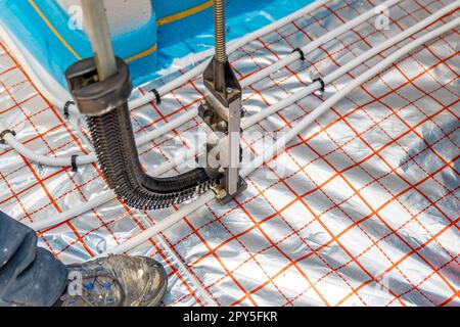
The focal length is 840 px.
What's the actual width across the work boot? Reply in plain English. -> The estimated width of the work boot is 0.09 m.
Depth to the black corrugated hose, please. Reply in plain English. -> Measured from the camera, the black corrugated hose is 1.40 m away.
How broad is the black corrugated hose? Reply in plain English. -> The estimated width of the black corrugated hose is 0.07 m.
